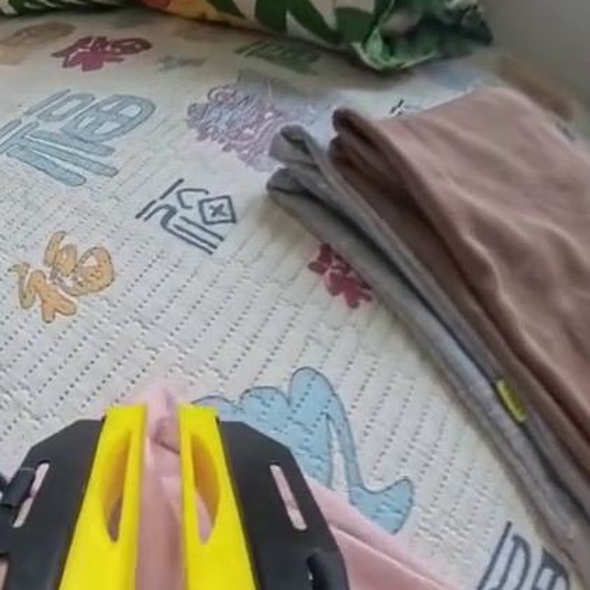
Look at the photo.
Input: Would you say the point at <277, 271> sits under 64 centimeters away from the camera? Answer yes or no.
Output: Yes
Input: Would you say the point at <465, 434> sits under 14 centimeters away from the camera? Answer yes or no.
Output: No
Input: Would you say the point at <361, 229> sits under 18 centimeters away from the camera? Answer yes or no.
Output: No
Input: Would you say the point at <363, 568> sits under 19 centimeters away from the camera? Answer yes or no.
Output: No
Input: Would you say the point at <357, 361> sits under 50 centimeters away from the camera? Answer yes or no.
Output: Yes
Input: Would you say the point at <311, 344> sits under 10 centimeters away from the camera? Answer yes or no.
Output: No
